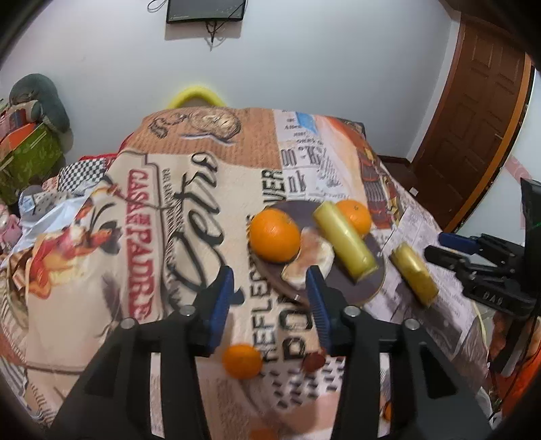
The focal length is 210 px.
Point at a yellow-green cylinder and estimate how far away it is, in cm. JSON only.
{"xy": [345, 244], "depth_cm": 24.2}
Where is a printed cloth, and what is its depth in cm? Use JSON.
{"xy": [135, 220], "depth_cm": 24.1}
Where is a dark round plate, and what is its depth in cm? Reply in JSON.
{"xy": [360, 291], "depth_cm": 22.7}
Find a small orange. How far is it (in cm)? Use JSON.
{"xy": [242, 360], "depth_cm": 15.1}
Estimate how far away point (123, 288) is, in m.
0.18
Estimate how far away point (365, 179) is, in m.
0.42
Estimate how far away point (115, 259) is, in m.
0.19
